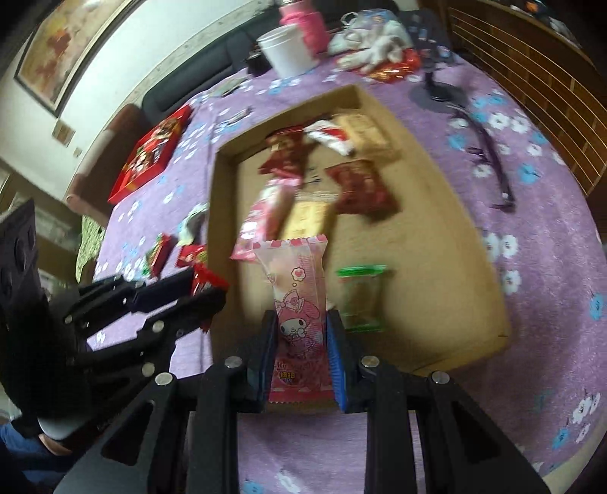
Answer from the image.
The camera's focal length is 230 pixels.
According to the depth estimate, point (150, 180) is 0.443m from the camera.
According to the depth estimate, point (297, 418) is 0.152m from the camera.
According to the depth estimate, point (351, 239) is 0.189m from the camera.
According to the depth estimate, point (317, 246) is 0.122m from the camera.
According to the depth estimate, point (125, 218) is 0.438m from the camera.
